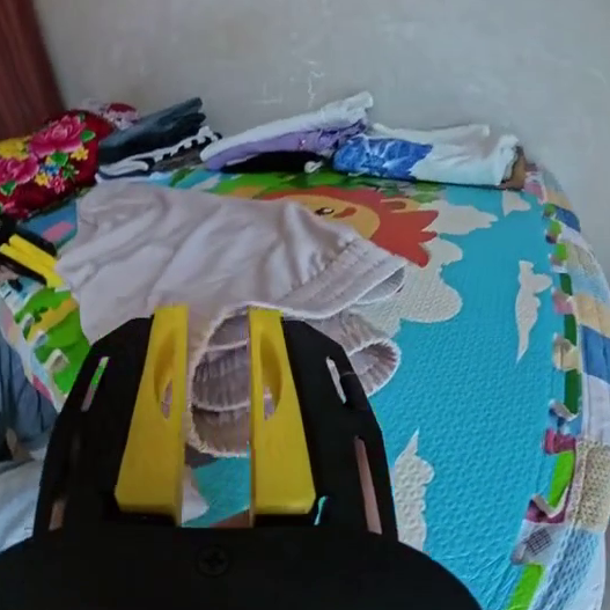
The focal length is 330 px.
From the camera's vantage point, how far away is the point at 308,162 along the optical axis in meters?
0.76

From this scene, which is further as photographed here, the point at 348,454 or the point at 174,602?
the point at 348,454

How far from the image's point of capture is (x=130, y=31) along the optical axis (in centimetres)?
98.6

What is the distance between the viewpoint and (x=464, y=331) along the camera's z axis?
1.015 feet

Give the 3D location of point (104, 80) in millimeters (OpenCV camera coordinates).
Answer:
(-922, -1161, 1197)

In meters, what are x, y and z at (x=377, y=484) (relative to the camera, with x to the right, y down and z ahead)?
(0.018, 0.039, 0.067)

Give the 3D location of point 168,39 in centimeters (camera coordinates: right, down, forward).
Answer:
(-46.5, -107.5, 97.5)

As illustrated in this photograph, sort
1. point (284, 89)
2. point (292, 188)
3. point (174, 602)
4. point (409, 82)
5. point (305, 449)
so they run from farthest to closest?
point (284, 89)
point (409, 82)
point (292, 188)
point (305, 449)
point (174, 602)

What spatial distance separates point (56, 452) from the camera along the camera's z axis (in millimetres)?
53

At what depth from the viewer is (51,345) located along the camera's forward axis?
1.090 feet

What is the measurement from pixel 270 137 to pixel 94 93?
130.7 cm

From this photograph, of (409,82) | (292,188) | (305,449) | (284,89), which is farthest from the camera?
(284,89)

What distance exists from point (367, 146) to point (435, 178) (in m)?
0.17

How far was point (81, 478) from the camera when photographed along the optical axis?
0.05m

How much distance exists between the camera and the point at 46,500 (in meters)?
0.04

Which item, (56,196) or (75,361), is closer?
(75,361)

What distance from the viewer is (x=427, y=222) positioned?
0.49 metres

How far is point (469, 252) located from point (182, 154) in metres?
0.94

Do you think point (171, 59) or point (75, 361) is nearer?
point (75, 361)

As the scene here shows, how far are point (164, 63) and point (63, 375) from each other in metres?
1.36

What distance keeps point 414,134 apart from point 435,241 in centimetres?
56.3

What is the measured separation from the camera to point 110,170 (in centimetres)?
96.5

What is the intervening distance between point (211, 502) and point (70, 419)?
18.2 centimetres
